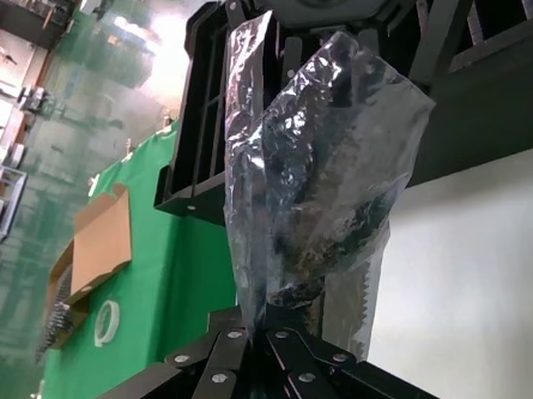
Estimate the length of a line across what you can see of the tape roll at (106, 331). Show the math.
Actual size ~ 9.0 cm
Edges: (107, 301), (107, 343)
Apparent size = 343 - 301 = 42 px
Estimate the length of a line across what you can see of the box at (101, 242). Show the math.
Actual size ~ 31.5 cm
Edges: (71, 307), (126, 188)
Apparent size = sqrt((126 - 71)**2 + (307 - 188)**2) = 131 px
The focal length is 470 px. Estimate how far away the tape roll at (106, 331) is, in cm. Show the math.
Depth = focal length * actual size / apparent size = 470 * 9.0 / 42 = 100.7 cm
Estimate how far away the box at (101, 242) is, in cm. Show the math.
Depth = focal length * actual size / apparent size = 470 * 31.5 / 131 = 113.0 cm
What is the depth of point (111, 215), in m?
1.22
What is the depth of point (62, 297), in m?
1.17
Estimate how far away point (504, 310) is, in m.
0.38
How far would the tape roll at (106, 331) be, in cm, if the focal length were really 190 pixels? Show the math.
Depth = focal length * actual size / apparent size = 190 * 9.0 / 42 = 40.7 cm
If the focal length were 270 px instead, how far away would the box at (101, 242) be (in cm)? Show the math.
Depth = focal length * actual size / apparent size = 270 * 31.5 / 131 = 64.9 cm
